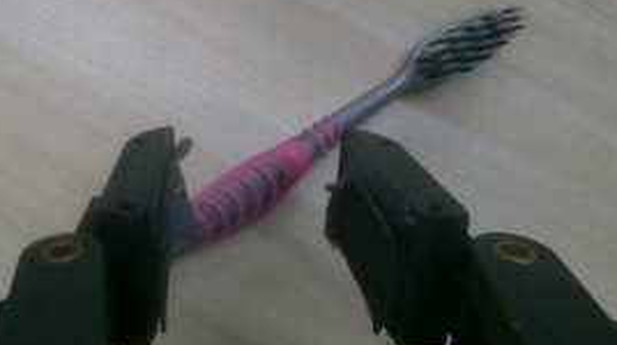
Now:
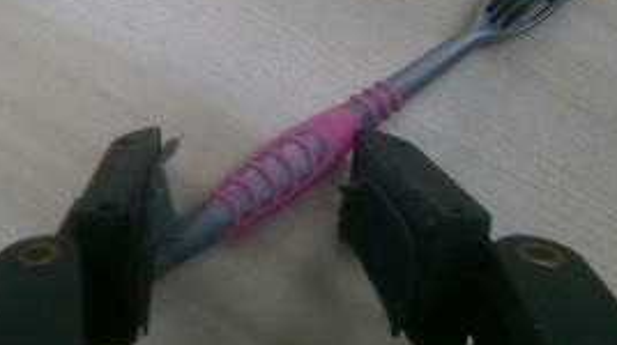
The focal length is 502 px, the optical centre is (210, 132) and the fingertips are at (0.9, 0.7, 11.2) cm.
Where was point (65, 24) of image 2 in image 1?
[55, 69]
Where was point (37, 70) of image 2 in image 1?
[30, 107]
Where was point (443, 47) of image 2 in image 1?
[378, 88]
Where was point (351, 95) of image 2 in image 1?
[300, 128]
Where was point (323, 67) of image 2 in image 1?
[272, 103]
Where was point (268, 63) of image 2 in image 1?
[225, 99]
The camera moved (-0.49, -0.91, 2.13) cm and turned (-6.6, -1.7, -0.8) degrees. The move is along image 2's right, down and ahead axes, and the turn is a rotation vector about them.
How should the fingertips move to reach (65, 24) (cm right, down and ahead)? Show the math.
Match in image 1: (55, 69)
Lens distortion: small
Without the rotation = (55, 69) rotated by (6.6, 1.7, 0.8) degrees = (69, 8)
Shift in y = 8 - 24 = -16 px
Pixels from centre = 8 - 132 = -124 px
Depth = (focal length * move down - pixels from centre * move ahead) / shift = (502 * (-0.91) - (-124) * 2.13) / (-16) = (-456.82 - (-264.12)) / (-16) = -192.7 / (-16) = 12.0 cm
Right of the camera = (x - centre x) * depth / focal length = (65 - 210) * 12.0 / 502 = -3.5 cm
Down from the camera = (y - centre y) * depth / focal length = (24 - 132) * 12.0 / 502 = -2.6 cm
From the fingertips = (right, down, depth) - fingertips = (-3.5, -2.6, 12.0) - (0.9, 0.7, 11.2) = (-4.4, -3.3, 0.8) cm
Would the fingertips close on that exact spot? no
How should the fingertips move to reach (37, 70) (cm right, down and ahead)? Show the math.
Match in image 1: (30, 107)
Lens distortion: small
Without the rotation = (30, 107) rotated by (6.6, 1.7, 0.8) degrees = (45, 47)
Shift in y = 47 - 70 = -23 px
Pixels from centre = 47 - 132 = -85 px
Depth = (focal length * move down - pixels from centre * move ahead) / shift = (502 * (-0.91) - (-85) * 2.13) / (-23) = (-456.82 - (-181.05)) / (-23) = -275.77 / (-23) = 12.0 cm
Right of the camera = (x - centre x) * depth / focal length = (37 - 210) * 12.0 / 502 = -4.1 cm
Down from the camera = (y - centre y) * depth / focal length = (70 - 132) * 12.0 / 502 = -1.5 cm
From the fingertips = (right, down, depth) - fingertips = (-4.1, -1.5, 12.0) - (0.9, 0.7, 11.2) = (-5.0, -2.2, 0.8) cm
Would the fingertips close on that exact spot? no
